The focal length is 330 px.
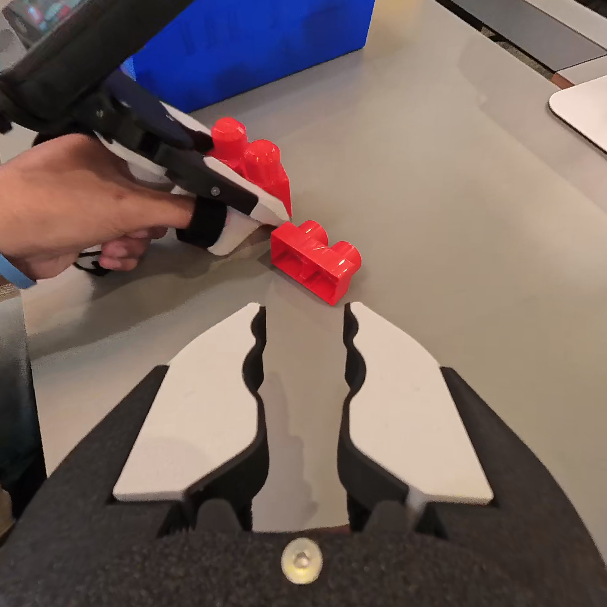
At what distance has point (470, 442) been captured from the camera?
6.9cm

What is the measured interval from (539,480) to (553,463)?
0.599 ft

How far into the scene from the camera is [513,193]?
0.32 metres

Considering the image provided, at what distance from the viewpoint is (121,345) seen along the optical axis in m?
0.24

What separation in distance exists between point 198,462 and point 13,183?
19.7 centimetres

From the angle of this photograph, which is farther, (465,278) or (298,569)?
(465,278)

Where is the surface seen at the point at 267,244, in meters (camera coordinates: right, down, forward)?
(-0.031, -0.048, 0.284)

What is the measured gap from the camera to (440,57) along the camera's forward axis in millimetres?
434

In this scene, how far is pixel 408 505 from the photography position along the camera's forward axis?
6.0cm

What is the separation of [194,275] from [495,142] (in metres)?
0.33

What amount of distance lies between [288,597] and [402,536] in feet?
0.06

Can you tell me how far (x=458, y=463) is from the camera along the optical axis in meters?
0.07

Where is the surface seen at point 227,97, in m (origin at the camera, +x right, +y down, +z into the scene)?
(-0.084, -0.224, 0.388)

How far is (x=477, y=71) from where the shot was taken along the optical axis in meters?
0.42

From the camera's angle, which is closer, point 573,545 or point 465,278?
point 573,545

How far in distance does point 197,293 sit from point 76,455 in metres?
0.20

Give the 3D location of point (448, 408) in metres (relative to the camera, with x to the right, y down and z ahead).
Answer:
(0.035, 0.026, 0.078)

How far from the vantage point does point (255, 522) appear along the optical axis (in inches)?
7.05

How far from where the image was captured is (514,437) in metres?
0.07

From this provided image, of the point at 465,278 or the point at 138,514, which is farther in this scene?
the point at 465,278

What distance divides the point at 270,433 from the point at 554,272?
0.26 metres
